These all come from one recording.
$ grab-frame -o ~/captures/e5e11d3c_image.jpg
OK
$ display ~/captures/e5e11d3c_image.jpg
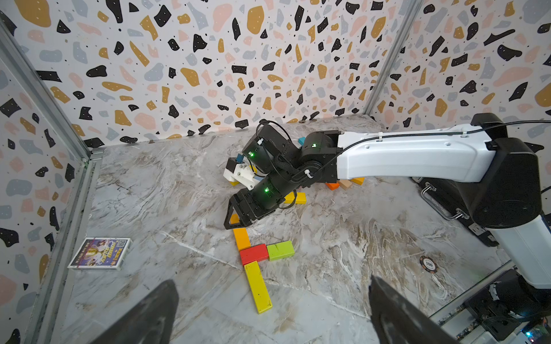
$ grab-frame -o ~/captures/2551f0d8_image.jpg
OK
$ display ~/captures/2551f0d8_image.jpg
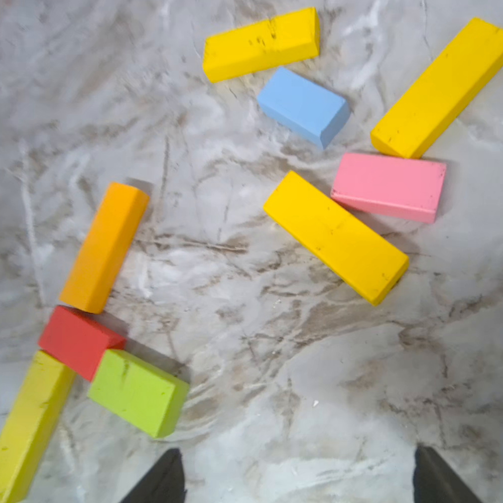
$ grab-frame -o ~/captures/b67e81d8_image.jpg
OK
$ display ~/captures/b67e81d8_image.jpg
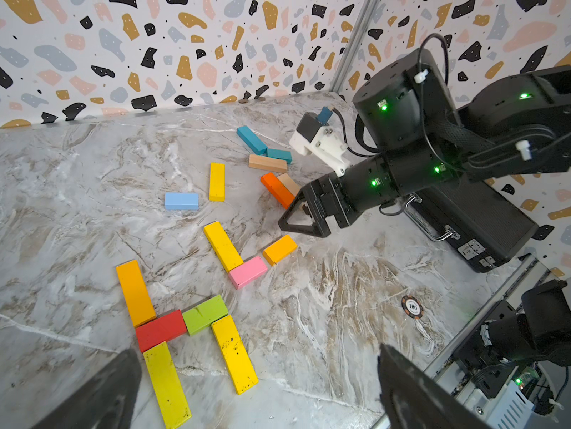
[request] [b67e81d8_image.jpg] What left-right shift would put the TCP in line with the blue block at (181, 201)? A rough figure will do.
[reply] For the blue block at (181, 201): 5 inches left.
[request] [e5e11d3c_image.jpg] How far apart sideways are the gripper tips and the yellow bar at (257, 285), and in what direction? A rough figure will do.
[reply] 1 inch left to line up with the yellow bar at (257, 285).
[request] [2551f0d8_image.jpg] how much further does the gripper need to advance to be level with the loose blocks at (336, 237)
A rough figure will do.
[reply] That'd be 5 inches.
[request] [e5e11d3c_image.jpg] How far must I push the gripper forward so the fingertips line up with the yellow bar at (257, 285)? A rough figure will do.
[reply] Estimated 8 inches.
